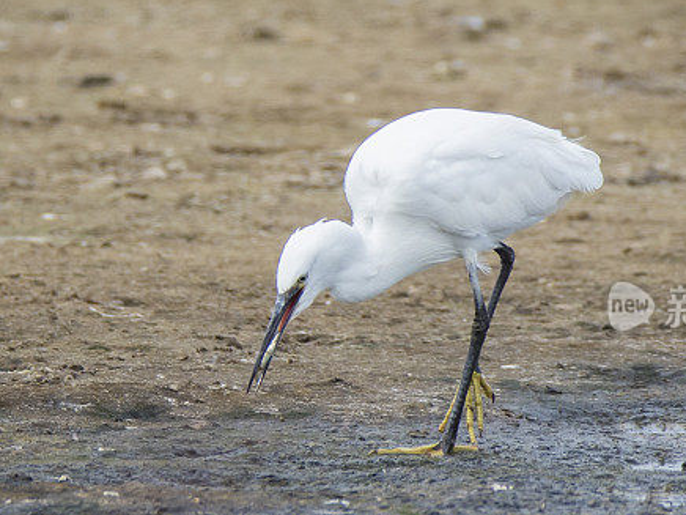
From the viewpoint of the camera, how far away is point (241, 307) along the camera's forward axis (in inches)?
625

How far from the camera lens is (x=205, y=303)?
52.3ft

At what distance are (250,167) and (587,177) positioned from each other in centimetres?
721

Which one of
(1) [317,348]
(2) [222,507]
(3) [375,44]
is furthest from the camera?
(3) [375,44]

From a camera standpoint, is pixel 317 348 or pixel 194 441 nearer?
pixel 194 441

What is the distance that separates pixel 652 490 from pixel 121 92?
1298 centimetres

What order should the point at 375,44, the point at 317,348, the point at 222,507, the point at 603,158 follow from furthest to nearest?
the point at 375,44, the point at 603,158, the point at 317,348, the point at 222,507

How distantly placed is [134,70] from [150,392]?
1186cm

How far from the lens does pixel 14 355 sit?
14.2 m

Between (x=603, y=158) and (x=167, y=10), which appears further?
(x=167, y=10)

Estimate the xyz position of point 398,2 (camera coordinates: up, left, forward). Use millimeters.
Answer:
(2486, -545, 29390)

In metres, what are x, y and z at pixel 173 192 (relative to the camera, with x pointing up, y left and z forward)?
(0.42, 1.10, 19.64)

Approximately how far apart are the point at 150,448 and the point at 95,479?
0.77m

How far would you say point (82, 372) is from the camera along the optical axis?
13776mm

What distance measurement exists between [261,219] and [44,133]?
141 inches

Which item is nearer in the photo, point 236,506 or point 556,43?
point 236,506

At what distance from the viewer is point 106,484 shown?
1120 centimetres

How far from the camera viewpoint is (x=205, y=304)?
15909 millimetres

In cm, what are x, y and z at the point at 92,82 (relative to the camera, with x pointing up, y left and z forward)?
(140, 201, 2411)

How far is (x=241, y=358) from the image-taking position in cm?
1438

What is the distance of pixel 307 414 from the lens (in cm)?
1303

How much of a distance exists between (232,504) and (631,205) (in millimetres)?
9008

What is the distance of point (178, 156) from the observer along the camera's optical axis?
20.9 metres
